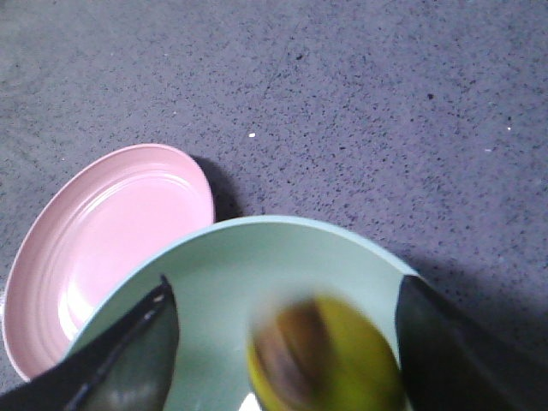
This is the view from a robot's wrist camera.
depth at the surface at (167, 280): 20.7 cm.
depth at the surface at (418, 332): 9.4 cm.
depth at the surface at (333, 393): 11.3 cm.
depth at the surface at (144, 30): 53.4 cm.
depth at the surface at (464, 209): 25.8 cm.
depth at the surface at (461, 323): 8.6 cm.
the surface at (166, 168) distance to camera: 36.1 cm.
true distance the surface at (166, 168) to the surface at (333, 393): 28.1 cm.
